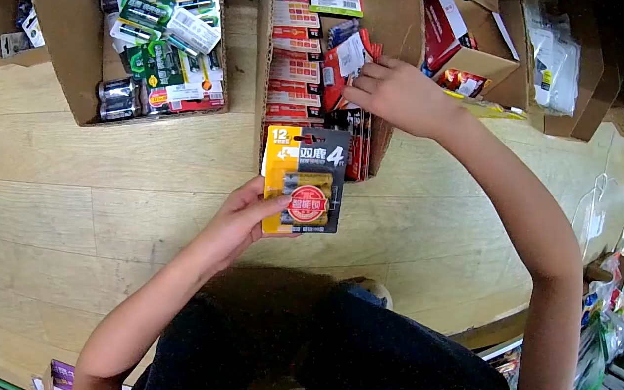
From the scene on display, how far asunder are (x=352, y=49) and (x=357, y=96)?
11.6cm

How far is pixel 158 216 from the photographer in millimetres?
434

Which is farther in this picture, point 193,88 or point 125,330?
point 193,88

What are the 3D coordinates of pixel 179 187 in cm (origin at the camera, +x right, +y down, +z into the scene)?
(-20.2, -0.9, 43.7)

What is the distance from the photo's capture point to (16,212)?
0.368 metres

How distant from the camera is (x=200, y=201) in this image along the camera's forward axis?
44.6 cm

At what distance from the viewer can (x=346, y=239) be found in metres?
0.523

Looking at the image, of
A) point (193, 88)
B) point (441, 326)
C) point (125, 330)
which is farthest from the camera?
point (441, 326)

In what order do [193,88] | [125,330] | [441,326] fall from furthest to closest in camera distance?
[441,326]
[193,88]
[125,330]

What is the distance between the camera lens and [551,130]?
0.640 metres

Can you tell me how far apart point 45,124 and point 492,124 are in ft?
2.916

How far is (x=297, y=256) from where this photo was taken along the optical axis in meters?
0.505

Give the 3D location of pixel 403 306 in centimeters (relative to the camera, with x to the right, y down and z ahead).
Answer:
(20.0, 23.6, 60.0)

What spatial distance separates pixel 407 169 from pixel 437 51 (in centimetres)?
21.0

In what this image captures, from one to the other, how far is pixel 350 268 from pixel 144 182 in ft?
1.249

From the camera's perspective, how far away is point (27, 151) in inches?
14.06

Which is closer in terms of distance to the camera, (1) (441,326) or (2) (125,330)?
(2) (125,330)

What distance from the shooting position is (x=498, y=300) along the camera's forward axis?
688mm

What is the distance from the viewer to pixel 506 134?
606 millimetres

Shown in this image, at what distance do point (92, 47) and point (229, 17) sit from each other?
0.723 feet

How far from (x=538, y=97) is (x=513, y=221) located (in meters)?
0.404

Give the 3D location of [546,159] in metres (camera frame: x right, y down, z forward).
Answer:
(0.652, -0.077, 0.648)
